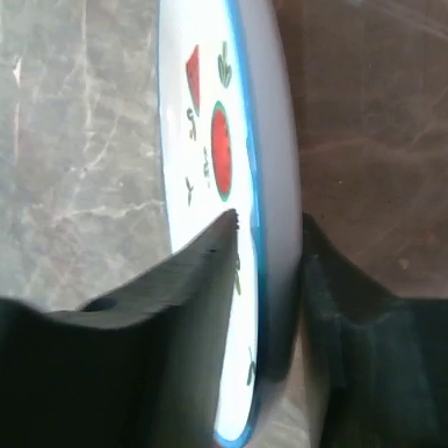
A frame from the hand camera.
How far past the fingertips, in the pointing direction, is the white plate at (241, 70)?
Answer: Approximately 0.5 centimetres.
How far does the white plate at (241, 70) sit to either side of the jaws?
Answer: Left by 0.4 centimetres.
